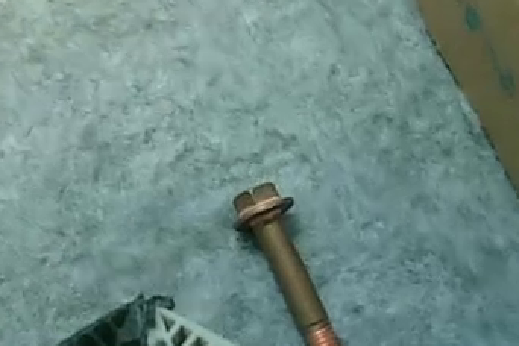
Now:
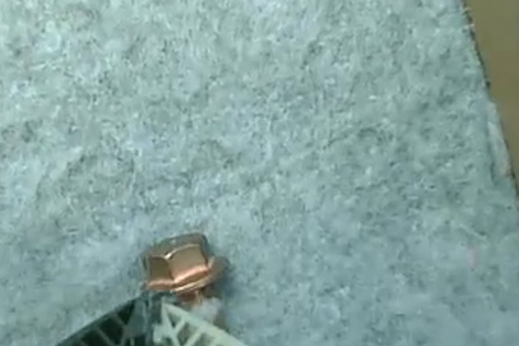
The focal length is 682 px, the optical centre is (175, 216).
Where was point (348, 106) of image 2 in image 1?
[363, 103]
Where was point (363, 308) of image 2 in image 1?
[396, 235]
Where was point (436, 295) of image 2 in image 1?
[449, 220]
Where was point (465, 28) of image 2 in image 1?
[432, 49]
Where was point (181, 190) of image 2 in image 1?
[254, 165]
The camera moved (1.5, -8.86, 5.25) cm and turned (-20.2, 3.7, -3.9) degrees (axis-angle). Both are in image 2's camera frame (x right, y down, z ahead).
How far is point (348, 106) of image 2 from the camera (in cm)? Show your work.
In image 1: (363, 103)
Lens distortion: small
Corrected for the turn = (363, 103) rotated by (20.2, -3.7, 3.9) degrees = (354, -153)
Parallax in y = -153 - 106 = -259 px
Pixels from centre = -153 - 216 = -369 px
Depth = (focal length * move down - pixels from centre * move ahead) / parallax = (682 * (-8.86) - (-369) * 5.25) / (-259) = (-6042.52 - (-1937.25)) / (-259) = -4105.27 / (-259) = 15.9 cm
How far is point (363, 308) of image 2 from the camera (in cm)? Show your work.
In image 1: (396, 235)
Lens distortion: small
Corrected for the turn = (396, 235) rotated by (20.2, -3.7, 3.9) degrees = (364, 3)
Parallax in y = 3 - 308 = -305 px
Pixels from centre = 3 - 216 = -213 px
Depth = (focal length * move down - pixels from centre * move ahead) / parallax = (682 * (-8.86) - (-213) * 5.25) / (-305) = (-6042.52 - (-1118.25)) / (-305) = -4924.27 / (-305) = 16.1 cm
